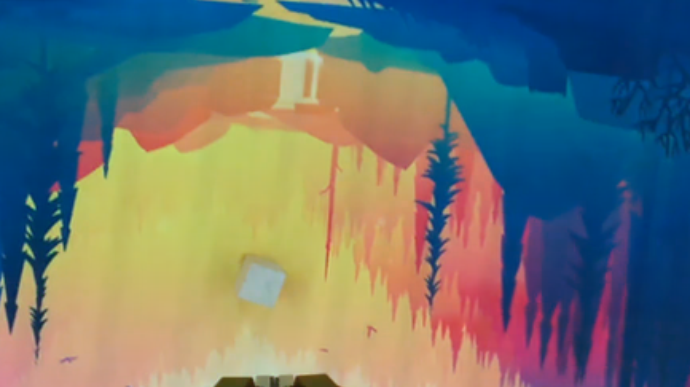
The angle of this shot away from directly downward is 10 degrees.
